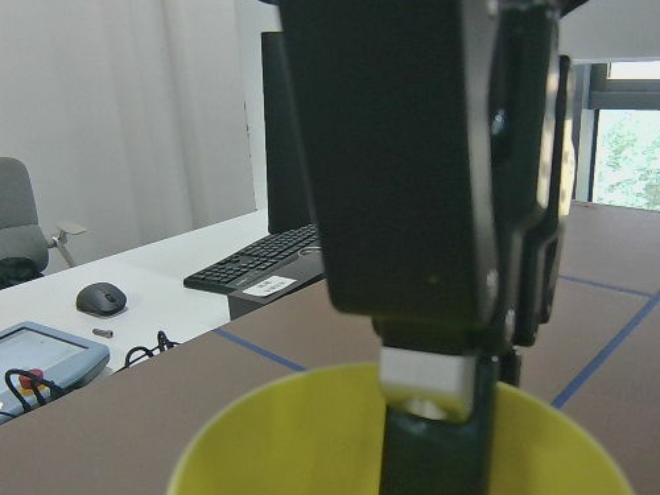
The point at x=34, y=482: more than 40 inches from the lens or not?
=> No.
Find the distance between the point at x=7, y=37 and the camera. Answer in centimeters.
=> ~229.1 centimeters.
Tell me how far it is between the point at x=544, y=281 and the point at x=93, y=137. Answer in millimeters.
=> ~2660 millimeters.
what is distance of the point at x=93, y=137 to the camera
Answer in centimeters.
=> ~257.8 centimeters.
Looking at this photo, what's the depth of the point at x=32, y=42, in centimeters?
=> ~235.6 centimeters.
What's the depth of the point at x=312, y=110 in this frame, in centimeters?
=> ~11.9 centimeters.
